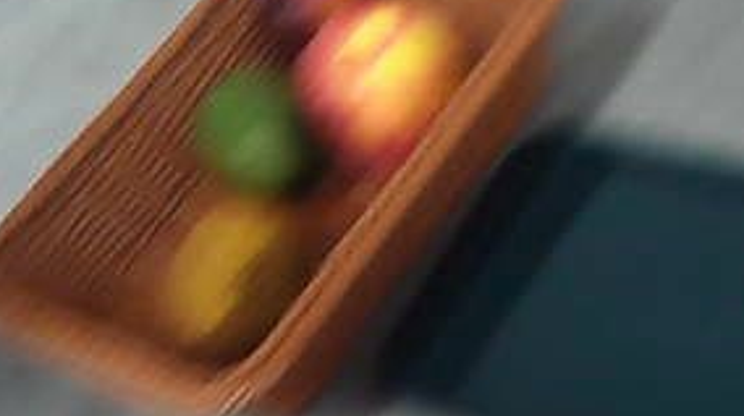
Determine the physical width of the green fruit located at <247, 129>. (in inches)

1.9

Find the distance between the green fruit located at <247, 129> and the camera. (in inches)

21.1

